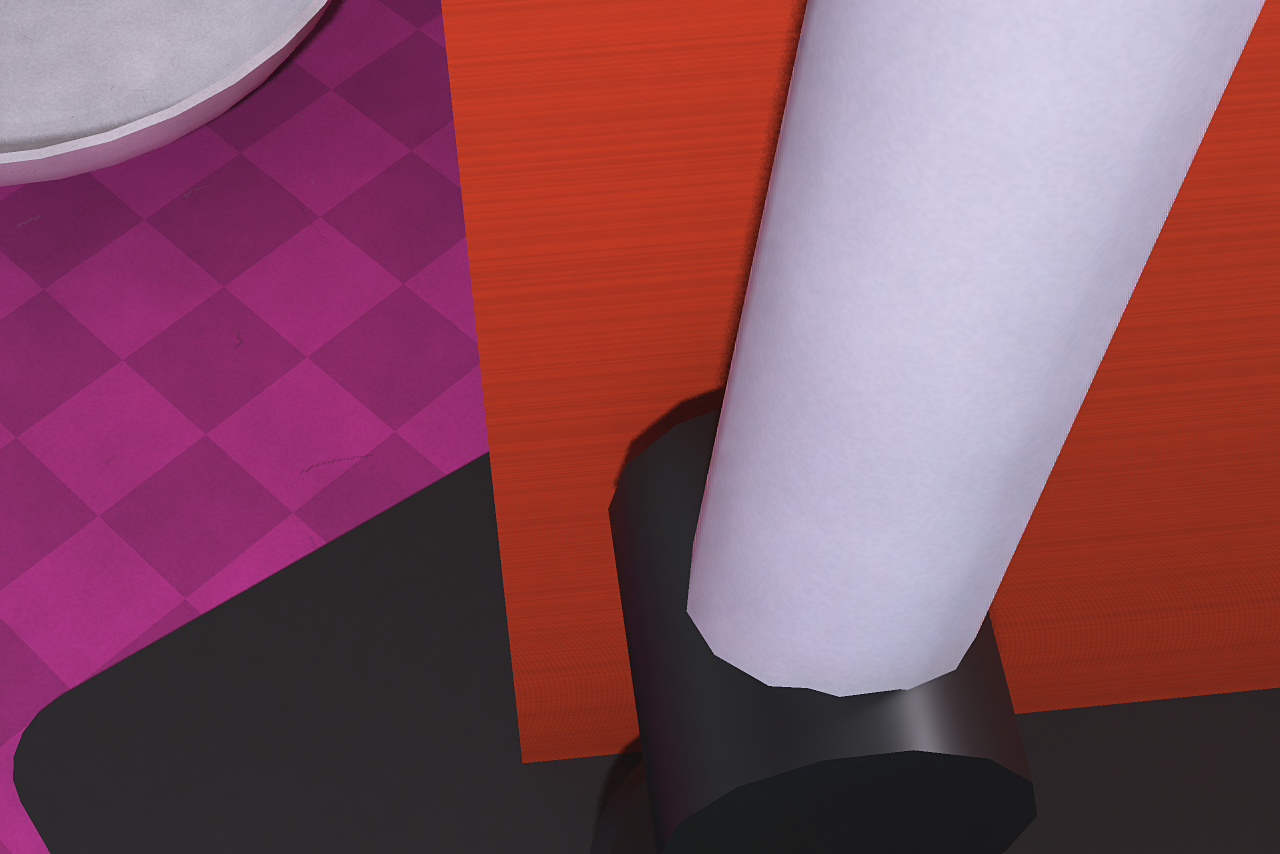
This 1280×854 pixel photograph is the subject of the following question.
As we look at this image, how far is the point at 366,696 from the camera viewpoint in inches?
16.56

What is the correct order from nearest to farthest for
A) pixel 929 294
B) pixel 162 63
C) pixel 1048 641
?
1. pixel 929 294
2. pixel 1048 641
3. pixel 162 63

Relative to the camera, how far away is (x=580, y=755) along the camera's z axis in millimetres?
412

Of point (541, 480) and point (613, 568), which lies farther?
point (613, 568)

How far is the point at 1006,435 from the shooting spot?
216mm

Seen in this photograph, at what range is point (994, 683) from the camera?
275 millimetres

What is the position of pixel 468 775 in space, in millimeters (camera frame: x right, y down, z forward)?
(-35, 70, 410)

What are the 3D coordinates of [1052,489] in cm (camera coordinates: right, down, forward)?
(7.0, 1.1, 34.7)

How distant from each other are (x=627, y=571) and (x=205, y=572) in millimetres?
171

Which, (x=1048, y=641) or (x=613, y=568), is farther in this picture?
(x=1048, y=641)

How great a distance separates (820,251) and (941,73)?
31mm

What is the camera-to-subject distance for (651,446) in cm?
29.5

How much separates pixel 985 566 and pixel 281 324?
26.9 cm

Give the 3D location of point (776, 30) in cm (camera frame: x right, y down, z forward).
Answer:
(1.7, -4.9, 25.1)

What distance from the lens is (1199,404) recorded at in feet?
1.085

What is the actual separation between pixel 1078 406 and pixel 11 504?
0.290 m

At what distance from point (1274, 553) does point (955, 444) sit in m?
0.180

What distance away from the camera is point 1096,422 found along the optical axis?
33.2cm

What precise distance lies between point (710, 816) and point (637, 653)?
0.102ft

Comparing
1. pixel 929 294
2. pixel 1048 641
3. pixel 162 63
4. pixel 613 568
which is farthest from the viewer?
pixel 162 63

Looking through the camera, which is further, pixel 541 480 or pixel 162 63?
pixel 162 63

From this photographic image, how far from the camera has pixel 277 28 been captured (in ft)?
1.674

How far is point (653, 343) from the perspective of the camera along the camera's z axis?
0.301 metres
